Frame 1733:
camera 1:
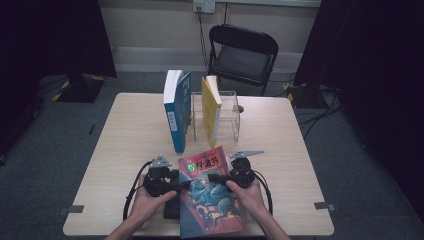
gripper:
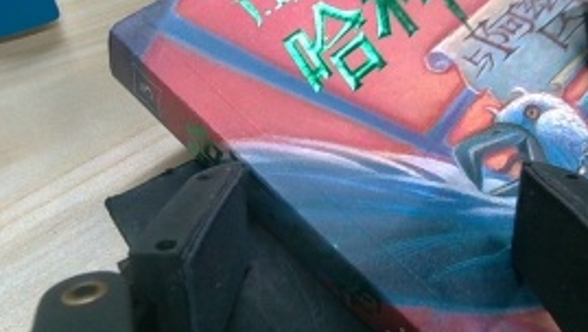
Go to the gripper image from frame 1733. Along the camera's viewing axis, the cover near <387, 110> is 105 millimeters out.
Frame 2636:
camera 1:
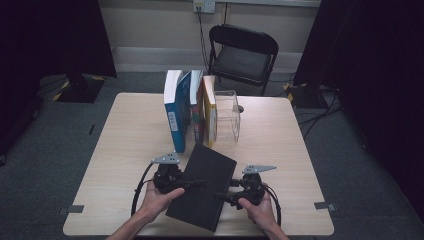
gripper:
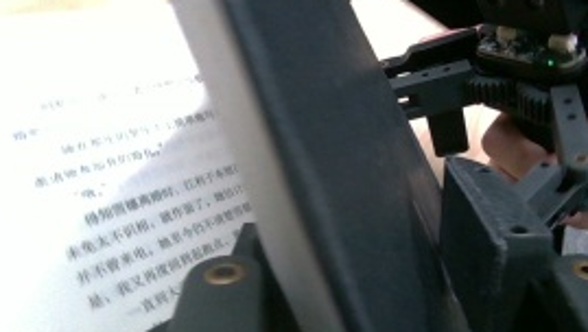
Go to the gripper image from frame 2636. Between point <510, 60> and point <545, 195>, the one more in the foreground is point <545, 195>.
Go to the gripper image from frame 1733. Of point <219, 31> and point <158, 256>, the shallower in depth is point <158, 256>.
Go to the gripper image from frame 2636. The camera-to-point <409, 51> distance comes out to 243 millimeters.
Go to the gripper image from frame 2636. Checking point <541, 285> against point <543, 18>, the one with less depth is point <541, 285>.
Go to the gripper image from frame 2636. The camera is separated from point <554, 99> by 177 millimeters.
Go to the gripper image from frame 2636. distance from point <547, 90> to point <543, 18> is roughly 29 millimeters
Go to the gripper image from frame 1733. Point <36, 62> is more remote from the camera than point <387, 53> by 53 millimeters.
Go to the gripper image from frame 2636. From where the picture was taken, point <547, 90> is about 188 millimeters away.
